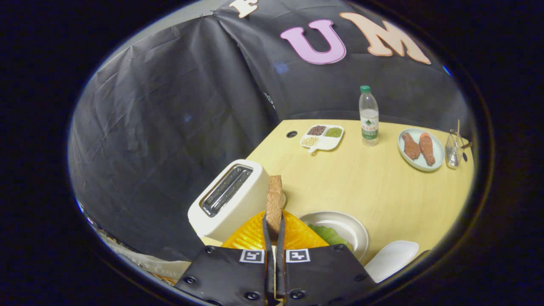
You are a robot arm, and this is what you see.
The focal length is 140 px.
Quick one: depth of the orange ribbed tray seen at (250, 238)? Use a full sentence. -> Seen from the camera, the orange ribbed tray seen at (250, 238) lies at a depth of 83 millimeters.
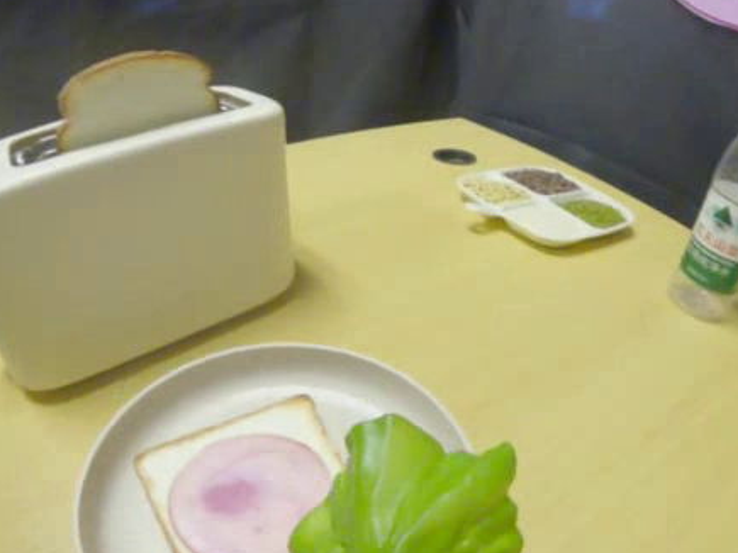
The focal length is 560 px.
Quick one: depth of the leafy greens seen at (408, 525)? Use a full sentence. -> Seen from the camera, the leafy greens seen at (408, 525) lie at a depth of 131 millimeters.
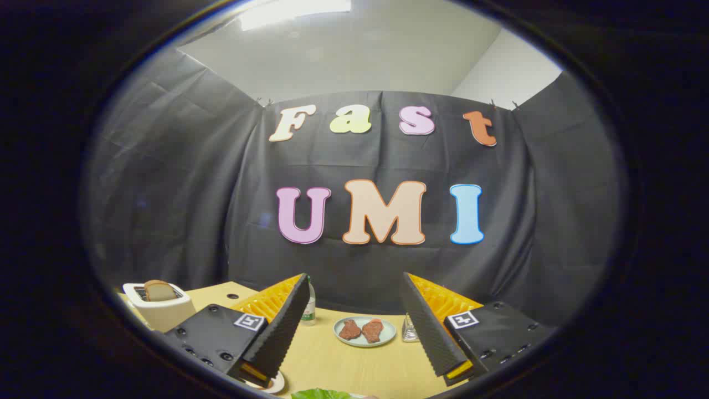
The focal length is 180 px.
Quick one: depth of the surface at (340, 131)? Use a full sentence. -> Seen from the camera, the surface at (340, 131) lies at a depth of 908 millimeters.
